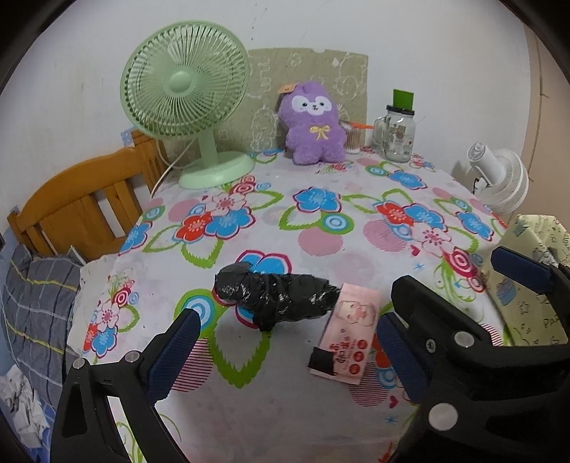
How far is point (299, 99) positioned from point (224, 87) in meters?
0.206

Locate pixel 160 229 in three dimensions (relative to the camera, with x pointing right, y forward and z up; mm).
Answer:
(-199, 302, 30)

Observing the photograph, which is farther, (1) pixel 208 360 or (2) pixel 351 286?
(2) pixel 351 286

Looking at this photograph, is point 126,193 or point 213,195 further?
point 126,193

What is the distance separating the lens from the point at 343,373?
0.143 meters

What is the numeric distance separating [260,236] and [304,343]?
0.149 m

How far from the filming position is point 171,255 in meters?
0.255

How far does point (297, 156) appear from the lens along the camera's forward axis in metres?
0.437

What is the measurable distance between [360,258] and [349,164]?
0.293m

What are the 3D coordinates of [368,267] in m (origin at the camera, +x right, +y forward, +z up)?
(0.089, 0.226, -0.020)

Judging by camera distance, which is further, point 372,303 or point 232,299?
point 372,303

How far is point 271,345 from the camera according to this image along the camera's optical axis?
17.0cm

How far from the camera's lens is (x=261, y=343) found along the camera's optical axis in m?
0.171

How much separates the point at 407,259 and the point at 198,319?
0.746ft

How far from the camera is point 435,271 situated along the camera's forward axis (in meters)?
0.213

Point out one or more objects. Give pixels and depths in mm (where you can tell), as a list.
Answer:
- pink tissue pack [351, 337]: 161 mm
- cotton-swab pot [353, 139]: 477 mm
- green desk fan [185, 103]: 251 mm
- black plastic-bag roll [276, 297]: 176 mm
- wooden headboard [78, 207]
- purple plush toy [314, 123]: 403 mm

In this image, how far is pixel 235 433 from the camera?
0.372 ft

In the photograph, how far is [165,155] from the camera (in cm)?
48.7
